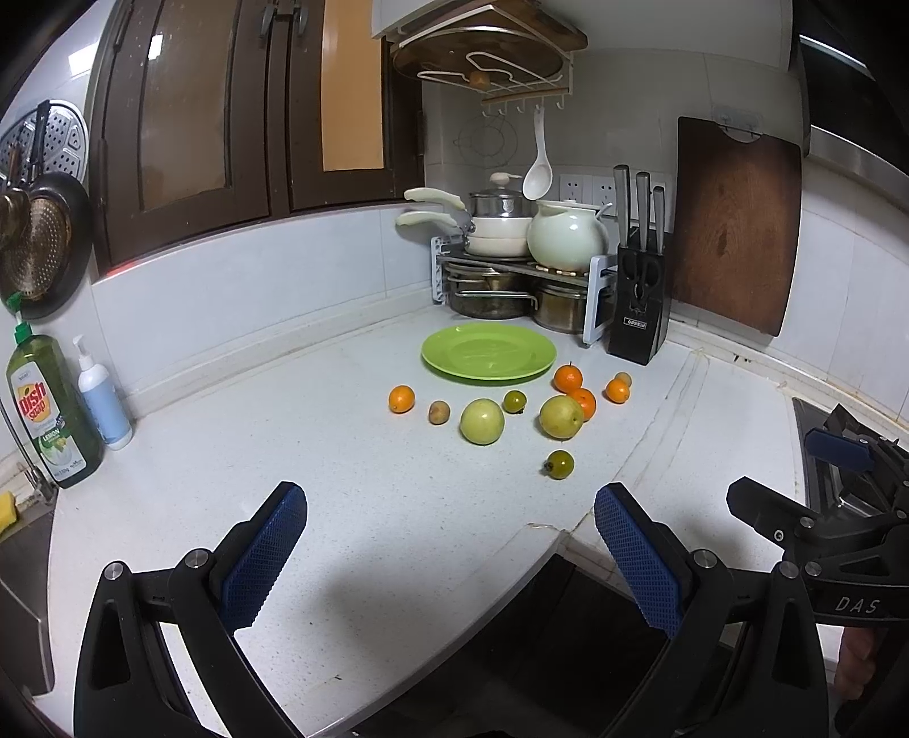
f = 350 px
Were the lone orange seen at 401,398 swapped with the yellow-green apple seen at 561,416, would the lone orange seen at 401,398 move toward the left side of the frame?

no

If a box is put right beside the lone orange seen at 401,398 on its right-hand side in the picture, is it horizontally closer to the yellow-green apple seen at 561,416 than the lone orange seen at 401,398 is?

yes

